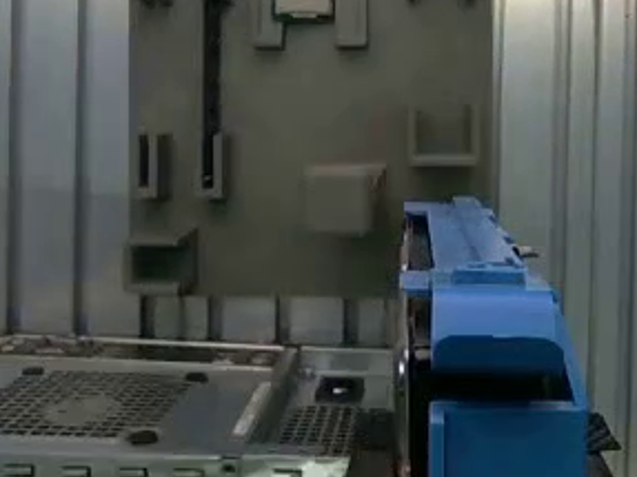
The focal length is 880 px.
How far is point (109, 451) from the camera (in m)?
0.343
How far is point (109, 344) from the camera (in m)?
0.495
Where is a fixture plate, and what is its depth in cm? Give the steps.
Pixel: (309, 107)
Opposite edges: (129, 112), (493, 112)
Apparent size = 493 - 129 = 364 px
True size ≈ 20.9 cm
Depth = focal length * true size / apparent size = 880 * 20.9 / 364 = 50.5 cm
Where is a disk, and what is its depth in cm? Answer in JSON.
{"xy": [467, 282], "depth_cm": 13.0}
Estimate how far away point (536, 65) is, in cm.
51.3
